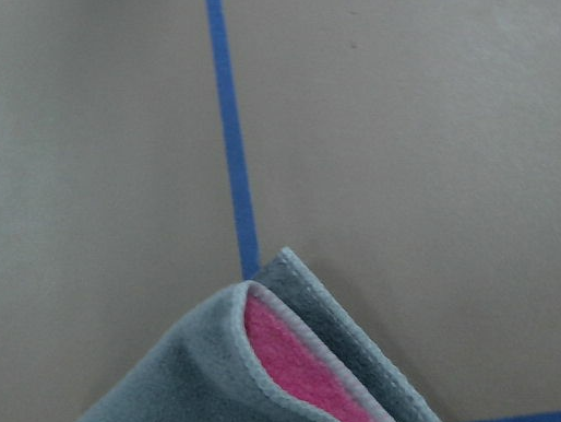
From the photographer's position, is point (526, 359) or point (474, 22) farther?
point (474, 22)

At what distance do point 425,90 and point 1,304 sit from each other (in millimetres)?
260

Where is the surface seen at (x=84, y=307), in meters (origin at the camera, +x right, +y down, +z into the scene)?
(-0.104, 0.051, 0.269)

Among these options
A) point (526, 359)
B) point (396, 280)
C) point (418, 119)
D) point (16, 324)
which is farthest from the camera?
point (16, 324)

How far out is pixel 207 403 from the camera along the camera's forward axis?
19.9 centimetres

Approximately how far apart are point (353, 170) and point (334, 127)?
0.090ft

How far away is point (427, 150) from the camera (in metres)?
0.248

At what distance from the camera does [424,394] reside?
0.691ft

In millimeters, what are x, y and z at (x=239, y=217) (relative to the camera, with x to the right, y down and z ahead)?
(-21, 3, 263)

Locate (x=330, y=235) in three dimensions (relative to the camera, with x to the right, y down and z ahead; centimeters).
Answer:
(2.4, 1.2, 24.6)

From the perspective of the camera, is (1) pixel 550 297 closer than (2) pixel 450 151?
Yes

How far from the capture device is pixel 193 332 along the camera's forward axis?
205 millimetres

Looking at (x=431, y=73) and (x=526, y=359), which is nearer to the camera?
(x=526, y=359)

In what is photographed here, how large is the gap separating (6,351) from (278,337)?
0.547ft

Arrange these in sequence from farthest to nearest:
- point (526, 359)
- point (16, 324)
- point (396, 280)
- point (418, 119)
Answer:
point (16, 324), point (418, 119), point (396, 280), point (526, 359)

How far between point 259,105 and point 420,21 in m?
0.101

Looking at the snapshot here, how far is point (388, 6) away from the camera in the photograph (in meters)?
0.285

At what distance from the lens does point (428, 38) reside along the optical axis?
10.64 inches

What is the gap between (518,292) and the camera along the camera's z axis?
0.215 metres

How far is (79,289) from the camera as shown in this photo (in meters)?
0.274

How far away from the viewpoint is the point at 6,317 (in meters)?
0.280

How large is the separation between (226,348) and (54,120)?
0.693ft

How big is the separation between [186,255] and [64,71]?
0.169 meters
